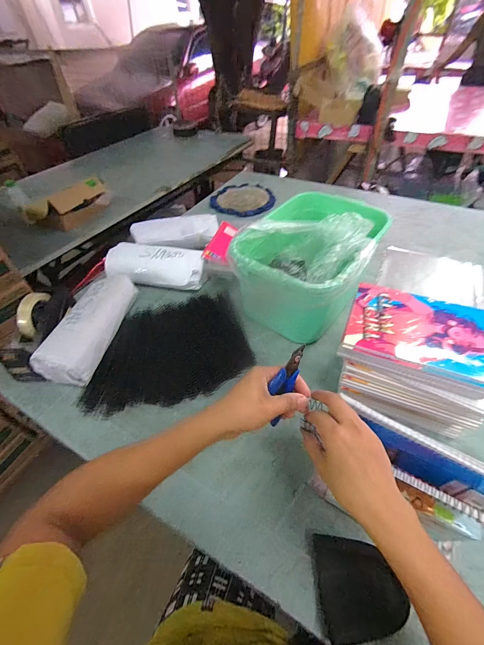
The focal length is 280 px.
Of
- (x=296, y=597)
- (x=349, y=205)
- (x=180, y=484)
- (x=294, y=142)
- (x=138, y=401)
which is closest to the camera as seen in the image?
(x=296, y=597)

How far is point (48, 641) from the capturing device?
22.8 centimetres

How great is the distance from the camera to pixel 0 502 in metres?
0.41

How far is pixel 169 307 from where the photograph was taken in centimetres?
67.6

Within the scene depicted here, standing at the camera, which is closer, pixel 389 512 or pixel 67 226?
pixel 389 512

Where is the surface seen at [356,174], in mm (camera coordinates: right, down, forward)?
(876, -1133, 2131)

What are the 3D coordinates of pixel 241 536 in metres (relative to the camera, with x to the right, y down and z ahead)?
(-0.001, 0.316, 0.410)

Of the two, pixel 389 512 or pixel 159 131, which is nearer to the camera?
pixel 389 512

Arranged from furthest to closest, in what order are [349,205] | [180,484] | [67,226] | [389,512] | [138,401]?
[67,226], [349,205], [138,401], [180,484], [389,512]

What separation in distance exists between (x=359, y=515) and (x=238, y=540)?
0.24 metres

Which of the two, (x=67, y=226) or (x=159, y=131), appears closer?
(x=67, y=226)

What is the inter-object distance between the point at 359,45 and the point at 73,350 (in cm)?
273.5

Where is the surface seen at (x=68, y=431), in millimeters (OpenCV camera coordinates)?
(-328, 206, 527)

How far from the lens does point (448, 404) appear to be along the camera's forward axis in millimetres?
419

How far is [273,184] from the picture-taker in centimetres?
119.0

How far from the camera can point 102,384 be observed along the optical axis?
1.889 ft

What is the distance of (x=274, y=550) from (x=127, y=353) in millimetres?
445

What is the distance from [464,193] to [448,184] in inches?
4.87

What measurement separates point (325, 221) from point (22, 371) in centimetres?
74.3

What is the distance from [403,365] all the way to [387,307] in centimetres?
11.0

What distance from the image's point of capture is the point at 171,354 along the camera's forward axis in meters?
0.59

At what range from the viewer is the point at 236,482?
0.45 metres

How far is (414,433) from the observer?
309 millimetres
